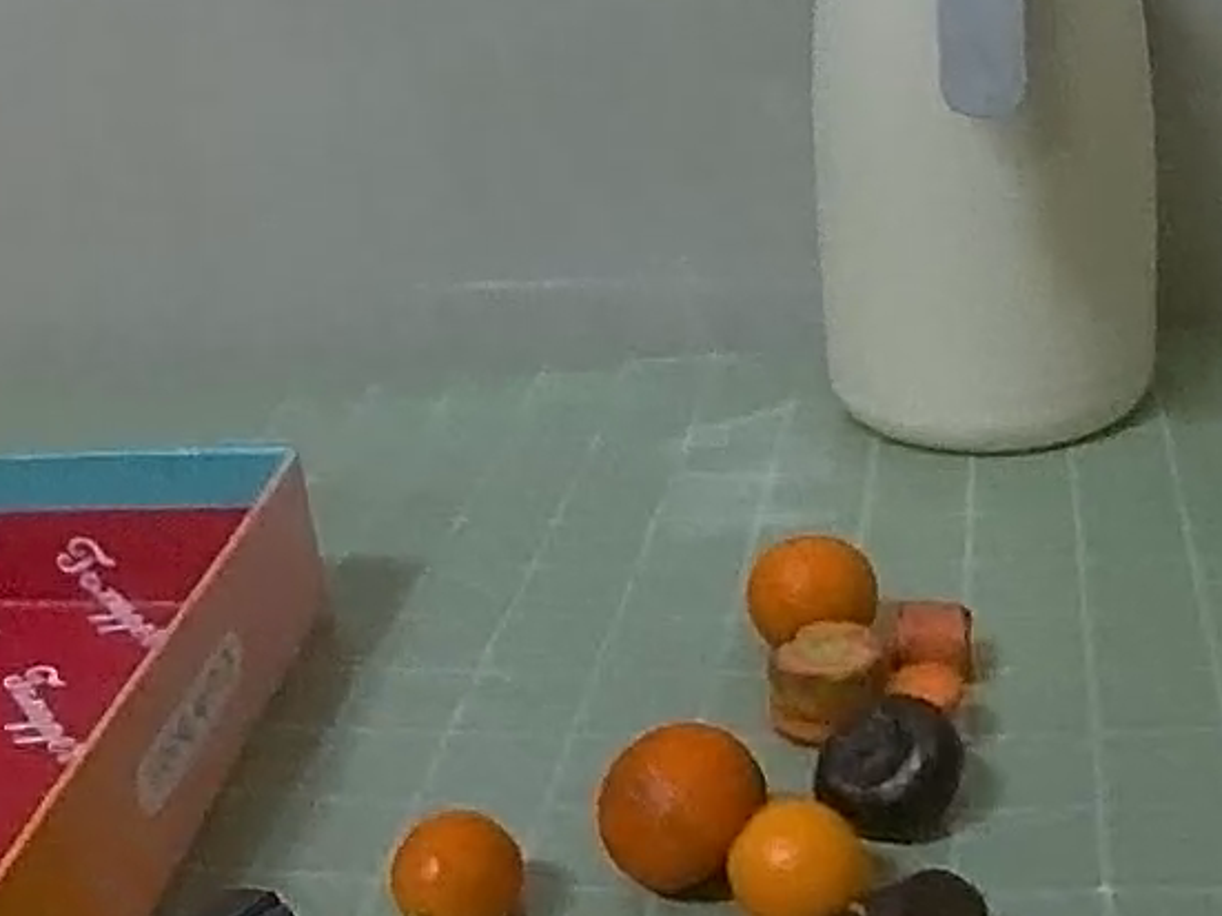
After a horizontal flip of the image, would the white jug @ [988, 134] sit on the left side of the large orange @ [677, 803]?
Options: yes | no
yes
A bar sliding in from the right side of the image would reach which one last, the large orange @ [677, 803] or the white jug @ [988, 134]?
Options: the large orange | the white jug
the large orange
